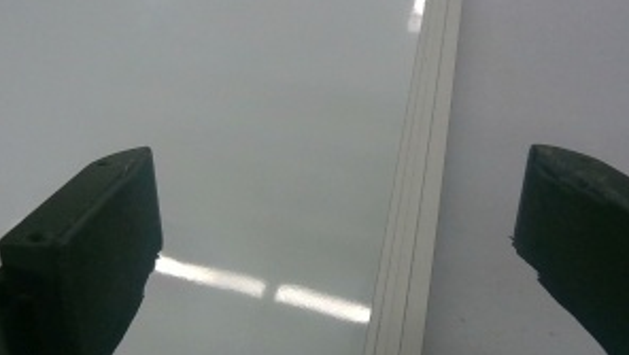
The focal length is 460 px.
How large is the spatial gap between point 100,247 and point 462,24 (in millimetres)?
205

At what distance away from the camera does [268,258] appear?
0.16 meters

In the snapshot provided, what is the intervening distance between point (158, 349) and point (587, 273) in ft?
0.41

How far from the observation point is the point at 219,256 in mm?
164

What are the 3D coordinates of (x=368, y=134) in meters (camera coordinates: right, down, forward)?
(0.022, -0.017, 0.190)

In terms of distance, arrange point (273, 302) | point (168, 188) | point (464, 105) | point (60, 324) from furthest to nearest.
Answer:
point (464, 105)
point (168, 188)
point (273, 302)
point (60, 324)

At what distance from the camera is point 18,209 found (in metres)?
0.17

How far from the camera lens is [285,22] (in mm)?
224

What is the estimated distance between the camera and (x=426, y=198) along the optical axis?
17.1 cm

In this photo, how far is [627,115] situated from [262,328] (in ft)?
0.57

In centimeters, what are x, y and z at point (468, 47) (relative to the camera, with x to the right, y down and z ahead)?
(7.2, -6.1, 21.8)

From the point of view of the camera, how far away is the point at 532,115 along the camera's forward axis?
0.20 m

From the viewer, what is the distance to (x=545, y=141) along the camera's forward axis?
19.0 centimetres

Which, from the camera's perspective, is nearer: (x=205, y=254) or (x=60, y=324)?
(x=60, y=324)

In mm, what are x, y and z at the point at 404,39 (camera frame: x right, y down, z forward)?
(42, -65, 217)

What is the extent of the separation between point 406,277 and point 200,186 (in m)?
0.08

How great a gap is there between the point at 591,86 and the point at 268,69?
0.14 m

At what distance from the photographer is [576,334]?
150 mm

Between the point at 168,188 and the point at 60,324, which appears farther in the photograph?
the point at 168,188

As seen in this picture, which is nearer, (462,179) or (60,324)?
(60,324)

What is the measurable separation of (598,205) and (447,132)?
10.8cm

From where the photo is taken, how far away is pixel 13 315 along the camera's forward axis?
0.06 m

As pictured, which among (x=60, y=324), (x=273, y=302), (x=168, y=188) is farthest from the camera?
(x=168, y=188)
